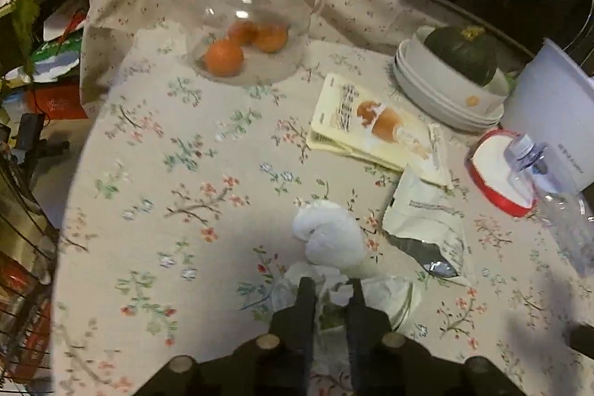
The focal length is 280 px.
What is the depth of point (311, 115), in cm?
26.0
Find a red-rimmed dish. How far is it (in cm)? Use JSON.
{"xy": [497, 170], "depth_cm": 30.2}
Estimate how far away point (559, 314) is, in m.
0.233
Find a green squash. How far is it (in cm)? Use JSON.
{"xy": [465, 59], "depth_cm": 26.9}
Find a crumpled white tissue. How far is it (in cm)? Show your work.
Pixel: (326, 239)
Endpoints: (312, 202), (346, 268)
Span in pixels = sqrt((346 - 312)^2 + (268 - 202)^2) = 74 px
Actual span ≈ 4.7 cm
Depth = focal length * actual span / span in pixels = 280 * 4.7 / 74 = 17.8 cm
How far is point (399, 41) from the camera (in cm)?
40.3
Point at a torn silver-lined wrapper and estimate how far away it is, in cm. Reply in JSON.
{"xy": [426, 226], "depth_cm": 20.3}
